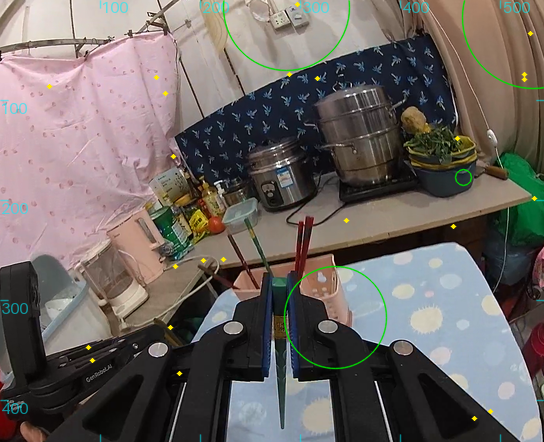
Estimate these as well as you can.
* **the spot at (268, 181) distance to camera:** 36.4 inches.
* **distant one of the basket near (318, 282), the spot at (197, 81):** The spot at (197, 81).
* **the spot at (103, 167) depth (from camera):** 32.7 inches.
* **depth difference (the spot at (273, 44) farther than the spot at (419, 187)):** 11.3 inches.
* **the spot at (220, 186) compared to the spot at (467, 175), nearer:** The spot at (467, 175).
